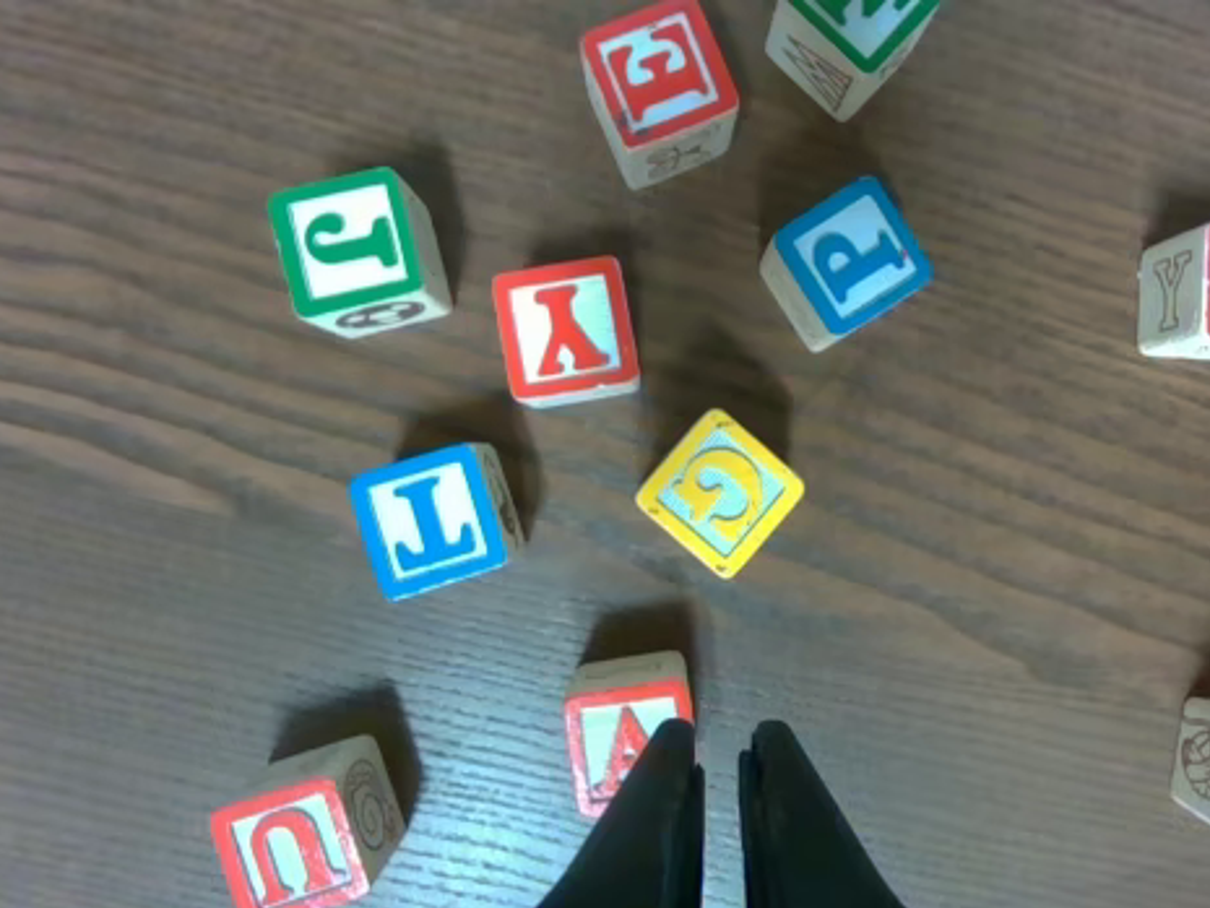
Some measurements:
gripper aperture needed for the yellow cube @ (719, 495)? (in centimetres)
3.0 centimetres
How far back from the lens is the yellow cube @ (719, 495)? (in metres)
0.200 metres
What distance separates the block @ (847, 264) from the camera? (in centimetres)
20.2 centimetres
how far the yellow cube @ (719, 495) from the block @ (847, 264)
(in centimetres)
6.3 centimetres
